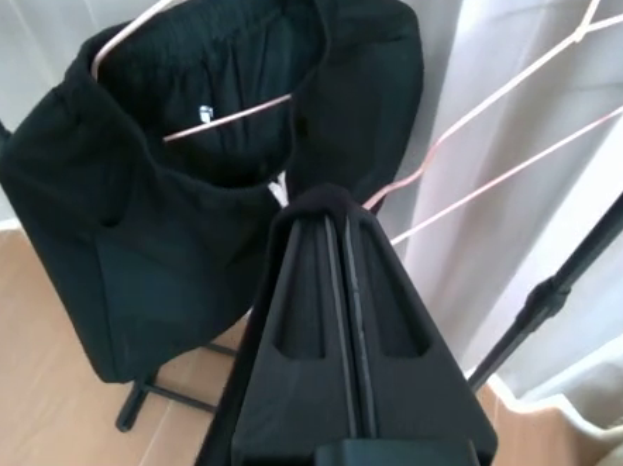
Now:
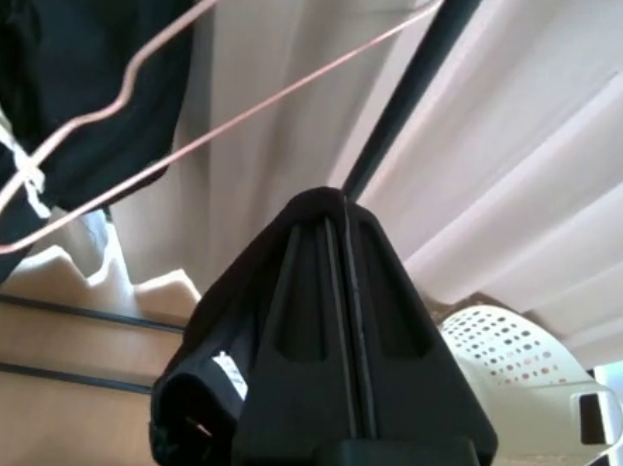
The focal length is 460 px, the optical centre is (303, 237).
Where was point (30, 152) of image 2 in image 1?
hidden
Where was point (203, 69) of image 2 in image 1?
[421, 146]
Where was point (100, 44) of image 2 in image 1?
[353, 129]
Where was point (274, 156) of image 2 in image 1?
[471, 225]
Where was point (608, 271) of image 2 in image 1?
out of view
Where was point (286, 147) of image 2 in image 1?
[486, 215]
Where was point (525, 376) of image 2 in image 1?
out of view
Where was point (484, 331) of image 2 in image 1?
out of view
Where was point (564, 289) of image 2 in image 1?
out of view
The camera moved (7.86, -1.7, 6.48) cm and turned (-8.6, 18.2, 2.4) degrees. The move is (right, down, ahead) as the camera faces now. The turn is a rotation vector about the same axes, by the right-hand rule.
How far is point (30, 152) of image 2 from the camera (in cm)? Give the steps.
In image 1: hidden, so can't triangulate
Depth by eye ≈ 43.5 cm
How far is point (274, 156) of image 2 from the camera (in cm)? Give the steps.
In image 1: (471, 225)
Lens distortion: small
Without the rotation = (471, 225) rotated by (8.6, -18.2, -2.4) degrees = (317, 154)
Parallax in x = 317 − 274 = 43 px
Pixels from centre = 317 − 303 = 14 px
Depth = (focal length × move right − pixels from centre × move ahead) / parallax = (460 × 7.86 − 14 × 6.48) / 43 = (3615.6 − 90.72) / 43 = 3524.88 / 43 = 82.0 cm
